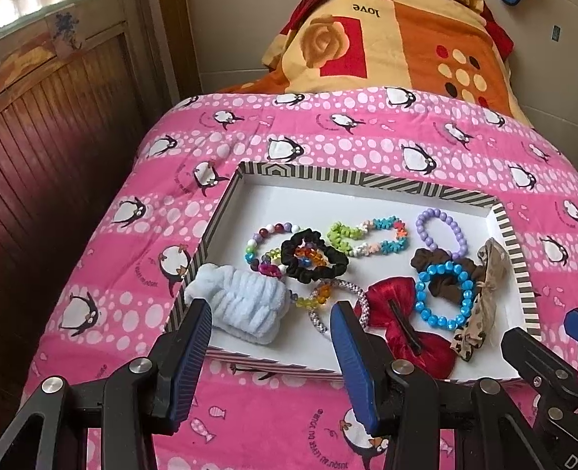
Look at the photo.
Input: What depth would a depth sensor at the camera report for pixel 468,185, in mm? A rough figure will do. Digits only.
Output: 385
Input: Tell me the distance from the camera to pixel 141,29. I need it in mm. A rough figure will do. Digits only.
Output: 512
Input: Give me the range from the camera to pixel 15,304. I need it in mm. A rough figure will do. Digits only.
Output: 295
Input: How far is pixel 468,185 located from pixel 508,301, in mm? A rough figure will do. Digits only.
Output: 189
Input: If you measured straight from pixel 41,50 to pixel 247,195 with a ruler, what would you get, in mm? A rough figure will do. Digits only.
Output: 381
